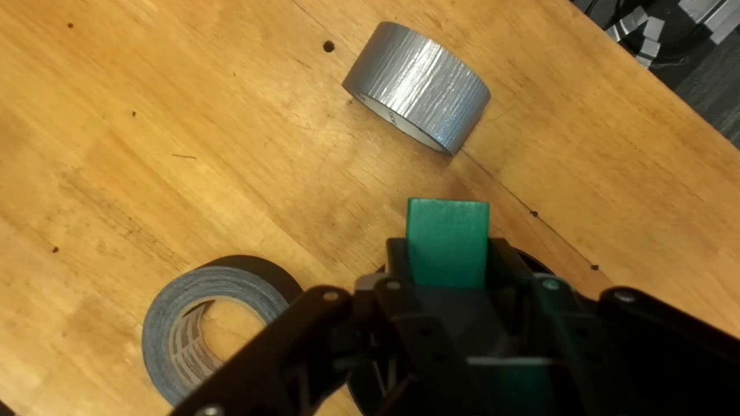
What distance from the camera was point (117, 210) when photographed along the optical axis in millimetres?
379

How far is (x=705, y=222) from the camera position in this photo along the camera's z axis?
34.9 cm

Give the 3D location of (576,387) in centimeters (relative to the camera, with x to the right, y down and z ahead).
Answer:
(3.8, 3.3, 7.9)

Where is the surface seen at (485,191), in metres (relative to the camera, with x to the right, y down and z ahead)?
(0.095, -0.016, 0.358)

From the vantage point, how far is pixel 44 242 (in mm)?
386

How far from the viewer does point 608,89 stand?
34.5 centimetres

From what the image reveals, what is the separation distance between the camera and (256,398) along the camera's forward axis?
8.3 cm

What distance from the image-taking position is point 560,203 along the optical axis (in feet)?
1.164

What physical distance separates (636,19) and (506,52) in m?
0.229

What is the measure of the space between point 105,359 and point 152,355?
0.093 meters

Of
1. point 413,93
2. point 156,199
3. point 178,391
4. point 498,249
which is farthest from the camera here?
point 156,199

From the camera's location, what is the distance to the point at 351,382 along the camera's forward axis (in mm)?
310

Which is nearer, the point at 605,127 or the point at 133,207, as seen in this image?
the point at 605,127

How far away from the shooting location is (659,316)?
0.111m

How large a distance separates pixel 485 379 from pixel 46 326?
17.72 inches

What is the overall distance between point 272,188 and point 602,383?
321 millimetres

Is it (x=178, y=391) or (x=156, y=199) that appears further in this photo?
(x=156, y=199)
